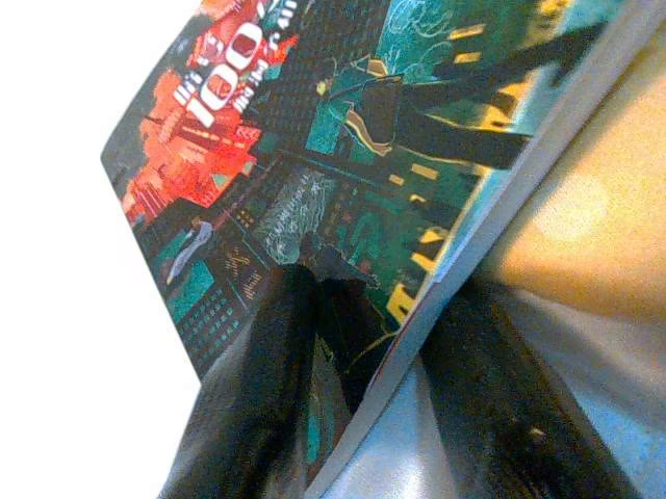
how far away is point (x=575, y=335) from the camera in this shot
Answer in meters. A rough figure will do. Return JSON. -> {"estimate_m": 0.07}
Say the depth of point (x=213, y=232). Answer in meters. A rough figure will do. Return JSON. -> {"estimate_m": 0.14}
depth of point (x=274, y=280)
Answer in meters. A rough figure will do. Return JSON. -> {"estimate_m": 0.09}
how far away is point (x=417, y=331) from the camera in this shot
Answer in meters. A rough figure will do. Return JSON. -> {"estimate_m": 0.08}
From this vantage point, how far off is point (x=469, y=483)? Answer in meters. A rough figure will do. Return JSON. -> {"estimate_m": 0.07}
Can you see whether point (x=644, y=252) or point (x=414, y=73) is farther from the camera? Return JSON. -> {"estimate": "point (x=414, y=73)"}
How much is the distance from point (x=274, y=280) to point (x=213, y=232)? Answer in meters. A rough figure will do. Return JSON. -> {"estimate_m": 0.06}
